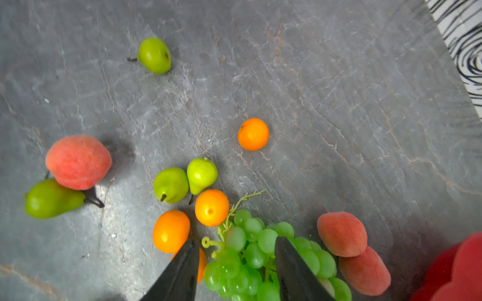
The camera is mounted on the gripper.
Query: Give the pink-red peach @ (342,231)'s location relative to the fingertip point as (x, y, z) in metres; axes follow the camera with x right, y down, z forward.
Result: 0.105, 0.024, 0.070
